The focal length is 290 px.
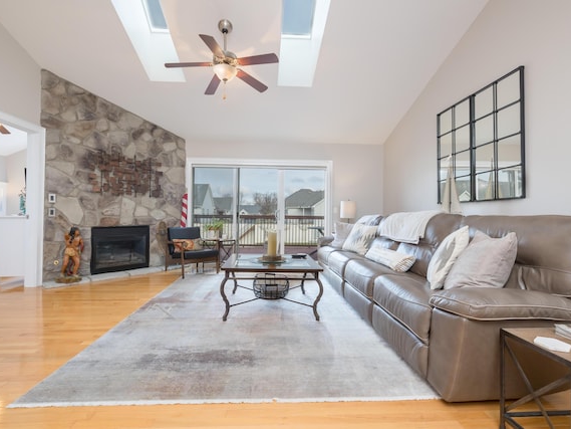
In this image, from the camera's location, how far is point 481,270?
1.86 meters

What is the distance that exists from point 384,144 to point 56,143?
544cm

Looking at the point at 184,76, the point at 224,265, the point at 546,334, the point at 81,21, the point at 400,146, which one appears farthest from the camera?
the point at 400,146

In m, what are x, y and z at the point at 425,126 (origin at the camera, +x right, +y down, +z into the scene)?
(2.04, -1.29, 4.34)

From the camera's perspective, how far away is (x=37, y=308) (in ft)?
9.56

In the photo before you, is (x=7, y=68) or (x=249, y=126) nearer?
(x=7, y=68)

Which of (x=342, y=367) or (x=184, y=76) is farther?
(x=184, y=76)

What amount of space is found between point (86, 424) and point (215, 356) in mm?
790

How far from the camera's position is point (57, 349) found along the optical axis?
2.06 metres

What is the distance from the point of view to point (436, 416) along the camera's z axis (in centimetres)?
150

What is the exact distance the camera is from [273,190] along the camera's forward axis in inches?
230

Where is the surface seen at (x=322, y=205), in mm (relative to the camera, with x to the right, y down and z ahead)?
(740, -183, 5899)

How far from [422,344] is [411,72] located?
12.2 feet

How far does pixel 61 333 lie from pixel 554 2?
4.89 meters

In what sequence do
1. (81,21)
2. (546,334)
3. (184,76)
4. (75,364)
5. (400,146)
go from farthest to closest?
1. (400,146)
2. (184,76)
3. (81,21)
4. (75,364)
5. (546,334)

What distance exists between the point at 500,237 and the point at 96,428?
8.78 ft

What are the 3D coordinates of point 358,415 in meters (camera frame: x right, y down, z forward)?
(0.37, 1.01, 1.48)

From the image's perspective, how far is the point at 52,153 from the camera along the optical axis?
13.0 ft

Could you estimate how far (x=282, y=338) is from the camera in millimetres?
2305

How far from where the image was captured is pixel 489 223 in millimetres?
2294

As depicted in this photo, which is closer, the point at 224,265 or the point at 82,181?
the point at 224,265

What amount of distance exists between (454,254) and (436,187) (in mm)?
2207

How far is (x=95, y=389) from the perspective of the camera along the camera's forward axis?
1.60m
